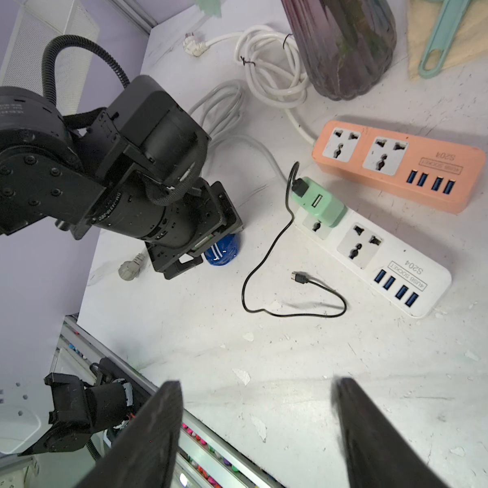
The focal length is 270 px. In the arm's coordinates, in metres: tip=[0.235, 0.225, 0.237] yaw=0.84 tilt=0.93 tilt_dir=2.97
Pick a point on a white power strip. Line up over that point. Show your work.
White power strip: at (405, 277)
Going straight down, the gripper lands at: (386, 350)
Error right in the picture ~ 0.028 m
Error up in the picture ~ 0.061 m
Picture right, in the arm's axes = (cos(yaw), sin(yaw)) = (cos(0.84), sin(0.84)) = (0.667, 0.745)
Picture up, in the arm's axes = (-sin(yaw), cos(yaw)) = (-0.745, 0.667)
Move = error right * picture right + error up * picture up = 0.028 * (0.667, 0.745) + 0.061 * (-0.745, 0.667) = (-0.027, 0.062) m
New position = tip + move = (0.235, 0.225) + (-0.027, 0.062) = (0.208, 0.287) m
Length of the move = sqrt((-0.027)**2 + 0.062**2) = 0.068 m
Lined up to begin with (within 0.02 m)? 0.068 >= 0.02, so no
